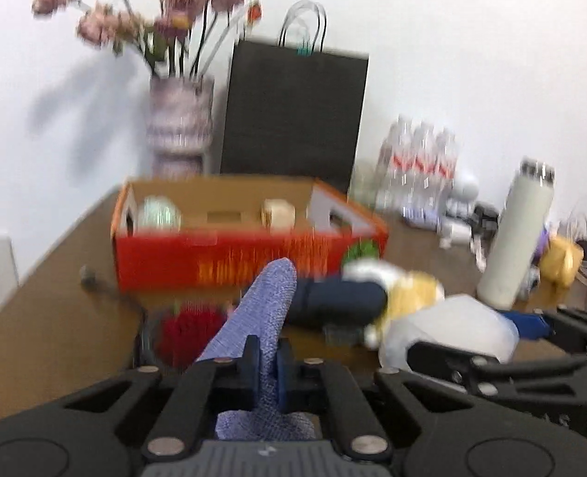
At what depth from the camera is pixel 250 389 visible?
0.09m

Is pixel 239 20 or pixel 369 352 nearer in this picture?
pixel 369 352

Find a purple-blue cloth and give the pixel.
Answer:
(260, 315)

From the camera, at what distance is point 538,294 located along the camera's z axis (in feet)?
1.67

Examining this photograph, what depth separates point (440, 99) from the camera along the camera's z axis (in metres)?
0.74

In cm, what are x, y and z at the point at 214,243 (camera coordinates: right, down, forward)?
(-7.9, 0.5, 34.5)

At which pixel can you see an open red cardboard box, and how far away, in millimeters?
(228,255), 357 millimeters

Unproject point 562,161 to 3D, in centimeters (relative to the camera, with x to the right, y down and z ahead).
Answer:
(88.3, -26.6, 86.5)

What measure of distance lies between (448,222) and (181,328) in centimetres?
62.1

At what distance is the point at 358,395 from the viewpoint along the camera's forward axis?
7.7 centimetres

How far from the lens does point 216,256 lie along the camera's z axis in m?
0.35

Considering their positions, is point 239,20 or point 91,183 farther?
point 91,183

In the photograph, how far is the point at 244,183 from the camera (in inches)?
22.31

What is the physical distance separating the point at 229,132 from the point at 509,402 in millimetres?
592

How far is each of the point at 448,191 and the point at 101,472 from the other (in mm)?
885

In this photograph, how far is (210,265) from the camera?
355mm

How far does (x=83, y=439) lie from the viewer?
5.0 centimetres

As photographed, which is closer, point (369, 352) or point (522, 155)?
point (369, 352)

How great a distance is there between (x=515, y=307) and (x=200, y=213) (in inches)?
20.78
